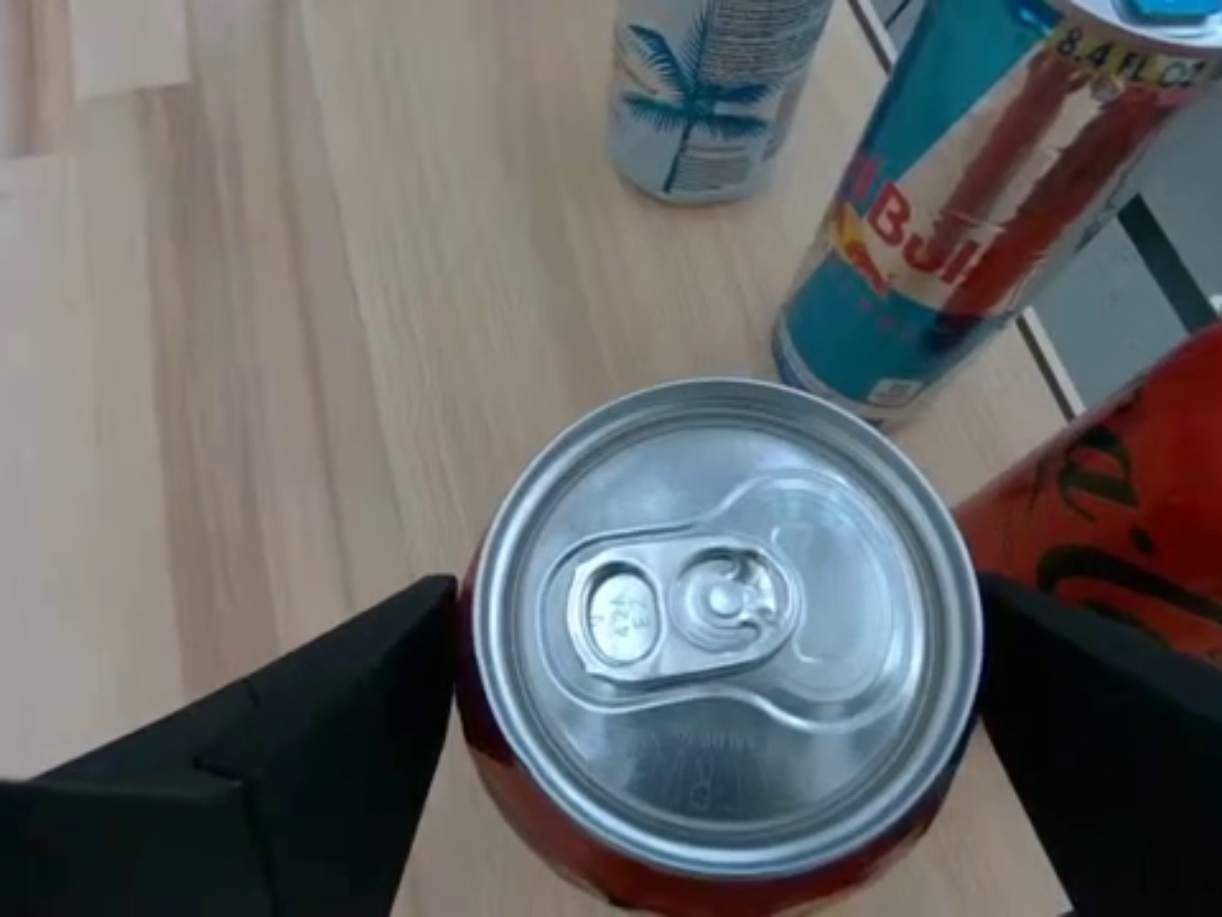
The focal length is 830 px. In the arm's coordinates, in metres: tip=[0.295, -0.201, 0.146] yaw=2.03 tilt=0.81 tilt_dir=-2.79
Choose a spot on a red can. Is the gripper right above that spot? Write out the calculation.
Red can: at (711, 635)
Spot straight below the gripper: (724, 605)
Error right in the image ≈ -0.006 m
Error up in the image ≈ -0.009 m
Image right, in the arm's axes = (cos(yaw), sin(yaw)) = (cos(2.03), sin(2.03)) = (-0.443, 0.896)
Image up, in the arm's axes = (-sin(yaw), cos(yaw)) = (-0.896, -0.443)
Move = error right × image right + error up × image up = -0.006 × (-0.443, 0.896) + (-0.009) × (-0.896, -0.443) = (0.011, -0.001) m
Target = tip + move = (0.295, -0.201) + (0.011, -0.001) = (0.306, -0.202) m
Distance to move = √(0.011² + (-0.001)²) = 0.011 m
Lined up (within 0.02 m)? 0.011 < 0.02, so yes
